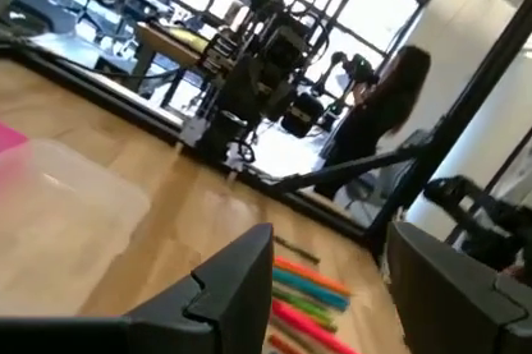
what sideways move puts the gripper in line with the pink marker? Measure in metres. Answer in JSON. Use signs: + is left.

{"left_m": 0.016}

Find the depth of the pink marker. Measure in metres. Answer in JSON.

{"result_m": 0.449}

